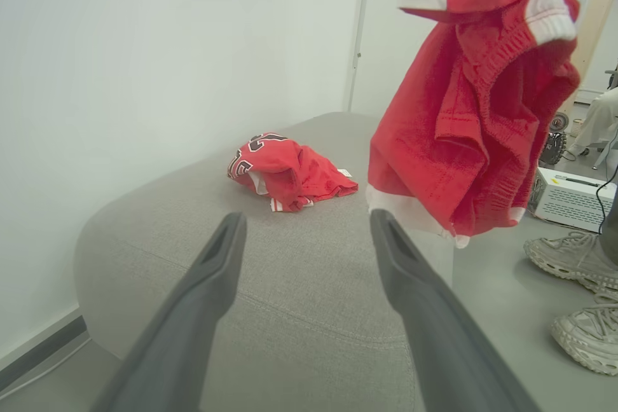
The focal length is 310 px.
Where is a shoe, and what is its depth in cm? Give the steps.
Pixel: (569, 257)
Endpoints: (571, 279), (590, 234)
Span in the image = √((590 − 571)² + (279 − 234)²) = 49 px
True span ≈ 14.4 cm
Distance = focal length × true span ÷ span in the image = 310 × 14.4 ÷ 49 = 91.1 cm
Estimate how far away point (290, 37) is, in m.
1.06
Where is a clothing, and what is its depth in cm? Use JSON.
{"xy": [489, 82], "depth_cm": 18.4}
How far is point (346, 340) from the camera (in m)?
0.32
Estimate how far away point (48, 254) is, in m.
0.56
